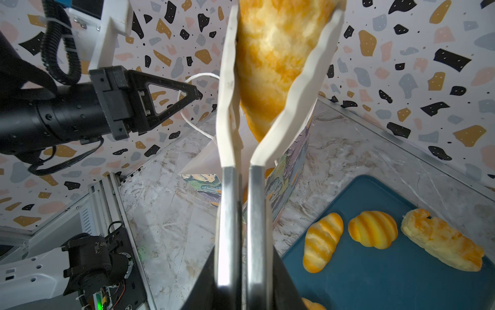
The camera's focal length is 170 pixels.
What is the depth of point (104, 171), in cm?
60.5
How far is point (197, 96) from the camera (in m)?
0.24
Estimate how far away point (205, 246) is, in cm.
43.9
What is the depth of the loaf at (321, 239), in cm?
34.5
